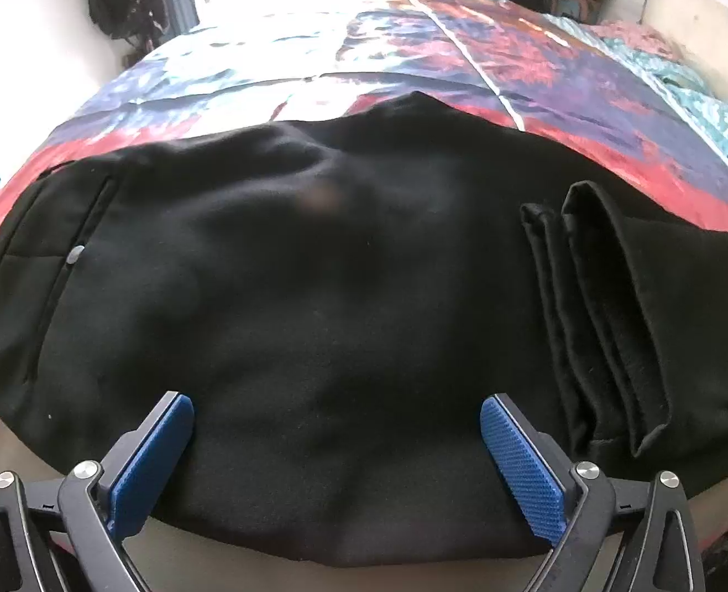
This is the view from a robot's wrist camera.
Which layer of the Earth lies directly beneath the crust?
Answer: The mantle lies directly beneath the Earth's crust.
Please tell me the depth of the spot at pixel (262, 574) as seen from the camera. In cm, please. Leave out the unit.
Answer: 8.0
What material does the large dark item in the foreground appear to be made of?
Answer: Woven fabric
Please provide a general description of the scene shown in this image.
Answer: A black garment lies spread out and partly folded over a surface, with a colourful patterned cloth extending behind it. Two gripper fingers with blue pads reach in from the lower part of the view. A pale wall is visible in the upper left.
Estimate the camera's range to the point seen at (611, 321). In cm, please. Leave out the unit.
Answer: 11.0
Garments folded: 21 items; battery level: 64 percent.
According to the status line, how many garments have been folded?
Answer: 21 items
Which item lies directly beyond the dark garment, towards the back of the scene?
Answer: A multicoloured patterned cloth lies directly beyond the dark garment.
